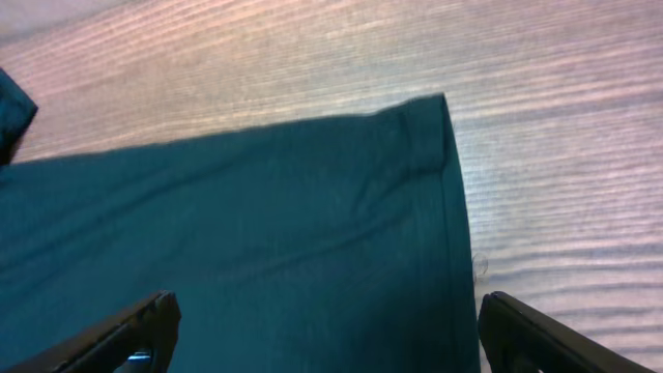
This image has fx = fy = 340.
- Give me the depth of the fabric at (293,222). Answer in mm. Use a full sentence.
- The scene depth at the fabric at (293,222) is 225 millimetres.
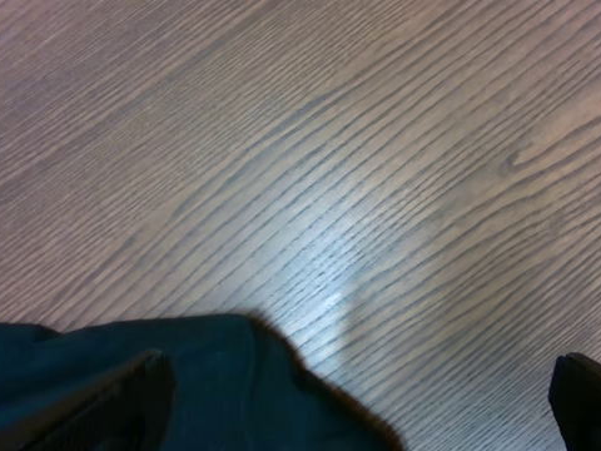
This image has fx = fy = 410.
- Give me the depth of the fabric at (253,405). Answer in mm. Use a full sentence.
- The scene depth at the fabric at (253,405) is 262 millimetres.
